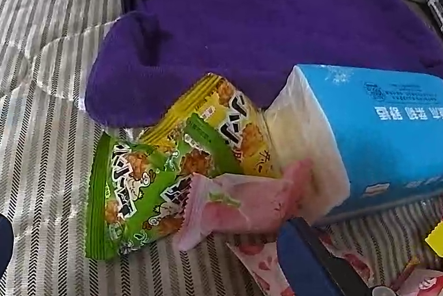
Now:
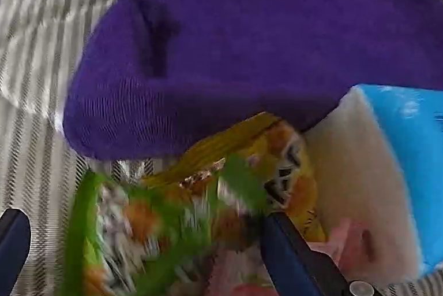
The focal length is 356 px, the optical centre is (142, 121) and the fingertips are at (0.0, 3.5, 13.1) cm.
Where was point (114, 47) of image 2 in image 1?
[120, 49]
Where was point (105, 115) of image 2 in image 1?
[115, 93]
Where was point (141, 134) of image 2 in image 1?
[142, 108]
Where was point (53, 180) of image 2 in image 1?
[77, 142]
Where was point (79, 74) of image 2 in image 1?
[95, 69]
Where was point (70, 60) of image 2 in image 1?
[89, 61]
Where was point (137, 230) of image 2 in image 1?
[136, 170]
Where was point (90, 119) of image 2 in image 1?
[104, 100]
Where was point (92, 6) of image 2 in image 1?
[103, 22]
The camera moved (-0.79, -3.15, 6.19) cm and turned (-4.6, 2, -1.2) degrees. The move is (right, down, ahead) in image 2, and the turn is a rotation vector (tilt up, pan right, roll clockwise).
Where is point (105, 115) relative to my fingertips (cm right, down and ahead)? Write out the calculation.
In image 1: (115, 93)
Lens distortion: small
Corrected for the turn = (115, 93) rotated by (4.6, -2, 1.2) degrees = (103, 63)
Parallax in y = 63 − 115 = -52 px
Pixels from centre = 63 − 121 = -58 px
Depth = (focal length × move down − pixels from centre × move ahead) / parallax = (356 × (-3.15) − (-58) × 6.19) / (-52) = (-1121.4 − (-359.02)) / (-52) = -762.38 / (-52) = 14.7 cm
Right of the camera = (x − centre x) × depth / focal length = (105 − 142) × 14.7 / 356 = -1.5 cm
Down from the camera = (y − centre y) × depth / focal length = (115 − 121) × 14.7 / 356 = -0.2 cm
From the fingertips = (right, down, depth) − fingertips = (-1.5, -0.2, 14.7) − (0.0, 3.5, 13.1) = (-1.5, -3.7, 1.6) cm
Would closing now pinch that exact spot? no
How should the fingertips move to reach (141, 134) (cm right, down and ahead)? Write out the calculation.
In image 1: (142, 108)
Lens distortion: small
Corrected for the turn = (142, 108) rotated by (4.6, -2, 1.2) degrees = (130, 79)
Parallax in y = 79 − 134 = -55 px
Pixels from centre = 79 − 121 = -42 px
Depth = (focal length × move down − pixels from centre × move ahead) / parallax = (356 × (-3.15) − (-42) × 6.19) / (-55) = (-1121.4 − (-259.98)) / (-55) = -861.42 / (-55) = 15.7 cm
Right of the camera = (x − centre x) × depth / focal length = (141 − 142) × 15.7 / 356 = 0.0 cm
Down from the camera = (y − centre y) × depth / focal length = (134 − 121) × 15.7 / 356 = 0.6 cm
From the fingertips = (right, down, depth) − fingertips = (0.0, 0.6, 15.7) − (0.0, 3.5, 13.1) = (0.0, -2.9, 2.6) cm
Would closing now pinch that exact spot? no
